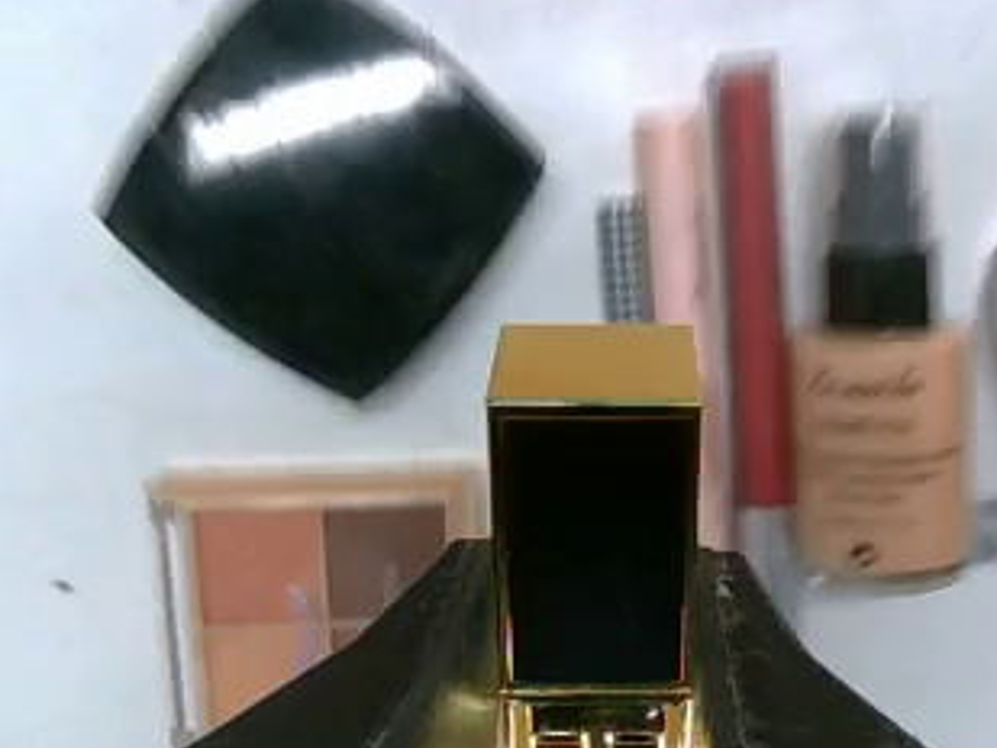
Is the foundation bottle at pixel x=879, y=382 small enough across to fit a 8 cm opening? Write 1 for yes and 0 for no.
1
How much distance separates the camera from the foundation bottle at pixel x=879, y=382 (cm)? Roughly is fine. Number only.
25
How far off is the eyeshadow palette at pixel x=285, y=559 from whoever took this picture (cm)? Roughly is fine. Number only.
27
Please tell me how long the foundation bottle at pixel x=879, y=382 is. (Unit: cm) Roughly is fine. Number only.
9
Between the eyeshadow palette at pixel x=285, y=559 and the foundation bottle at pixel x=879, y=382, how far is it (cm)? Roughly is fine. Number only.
13
